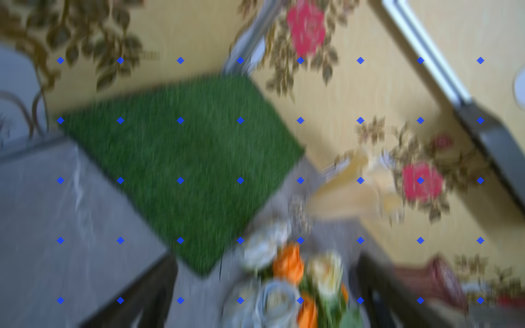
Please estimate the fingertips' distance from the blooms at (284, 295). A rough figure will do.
242 mm
